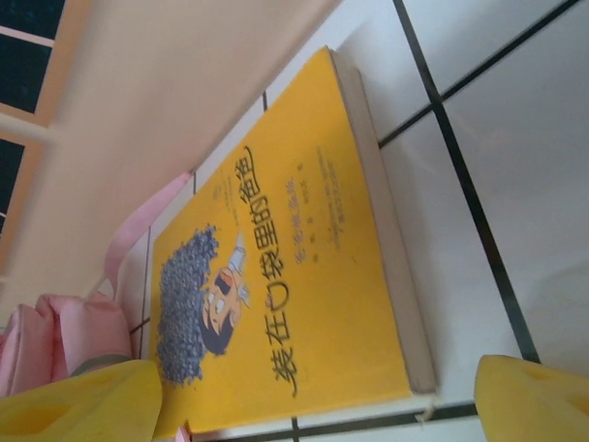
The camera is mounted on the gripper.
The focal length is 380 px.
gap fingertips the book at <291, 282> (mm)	67
